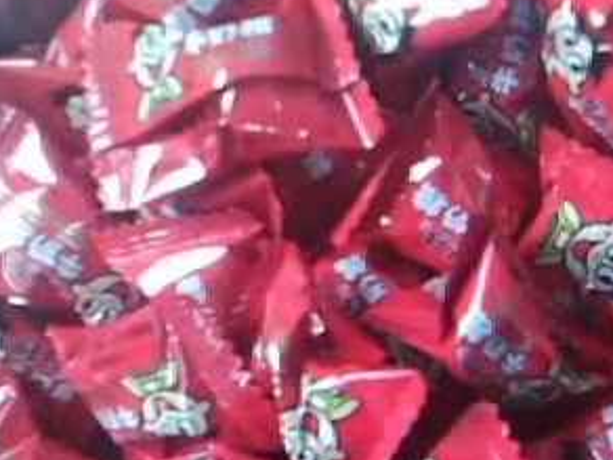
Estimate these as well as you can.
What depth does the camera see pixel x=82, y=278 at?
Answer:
17.6 cm
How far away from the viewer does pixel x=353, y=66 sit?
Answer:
14.7 cm
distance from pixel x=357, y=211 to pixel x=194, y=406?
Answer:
3.9 cm
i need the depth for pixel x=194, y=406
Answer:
16.0 cm
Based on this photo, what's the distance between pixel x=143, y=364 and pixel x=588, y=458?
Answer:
6.9 cm
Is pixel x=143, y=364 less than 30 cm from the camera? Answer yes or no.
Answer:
Yes
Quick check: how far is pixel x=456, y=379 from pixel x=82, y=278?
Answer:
6.7 cm
